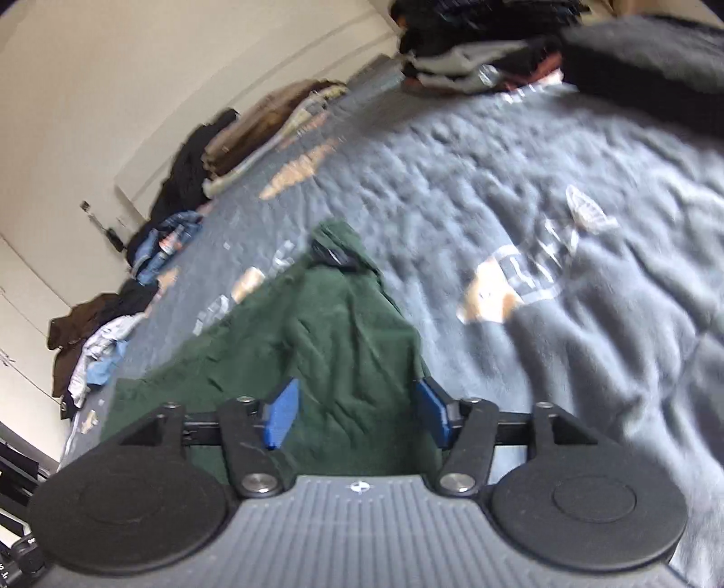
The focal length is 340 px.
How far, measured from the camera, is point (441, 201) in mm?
298

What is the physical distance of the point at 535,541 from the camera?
0.04 meters

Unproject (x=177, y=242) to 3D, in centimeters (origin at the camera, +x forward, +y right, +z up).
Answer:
(99.0, -60.3, 21.1)

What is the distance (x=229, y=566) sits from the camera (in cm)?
3.5

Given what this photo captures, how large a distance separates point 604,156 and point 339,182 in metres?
0.39

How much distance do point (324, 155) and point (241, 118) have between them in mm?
815

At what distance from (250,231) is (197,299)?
0.547 ft

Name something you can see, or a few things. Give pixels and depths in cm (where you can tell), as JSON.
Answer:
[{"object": "dark green garment", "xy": [335, 343]}, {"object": "grey bedspread", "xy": [566, 189], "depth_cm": 20.6}]

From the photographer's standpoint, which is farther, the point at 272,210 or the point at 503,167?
the point at 272,210

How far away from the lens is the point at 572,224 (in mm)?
190

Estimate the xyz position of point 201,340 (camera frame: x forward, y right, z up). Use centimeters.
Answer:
(38.6, -19.7, -4.3)

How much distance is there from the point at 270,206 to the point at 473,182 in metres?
0.47

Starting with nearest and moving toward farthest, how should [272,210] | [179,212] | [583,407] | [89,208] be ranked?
1. [583,407]
2. [272,210]
3. [179,212]
4. [89,208]

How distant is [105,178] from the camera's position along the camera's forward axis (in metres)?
1.52

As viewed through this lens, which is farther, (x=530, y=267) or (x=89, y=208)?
(x=89, y=208)

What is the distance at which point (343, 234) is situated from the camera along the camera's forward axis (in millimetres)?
314

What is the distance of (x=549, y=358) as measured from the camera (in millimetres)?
155

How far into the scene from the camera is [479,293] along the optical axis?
0.21 meters
